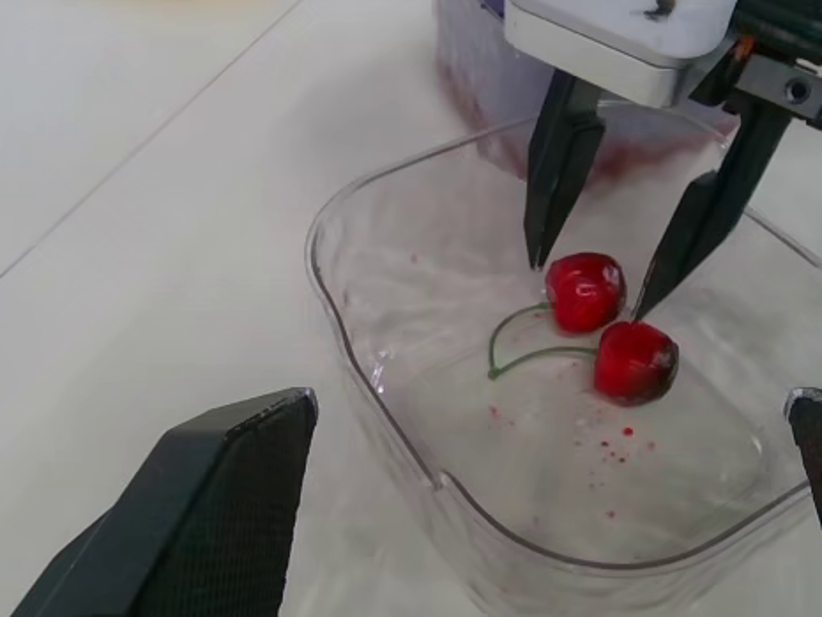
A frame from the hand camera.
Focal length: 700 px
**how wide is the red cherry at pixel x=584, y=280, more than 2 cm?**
yep

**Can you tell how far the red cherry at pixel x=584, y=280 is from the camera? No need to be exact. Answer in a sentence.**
The photo places the red cherry at pixel x=584, y=280 at a depth of 28 cm.

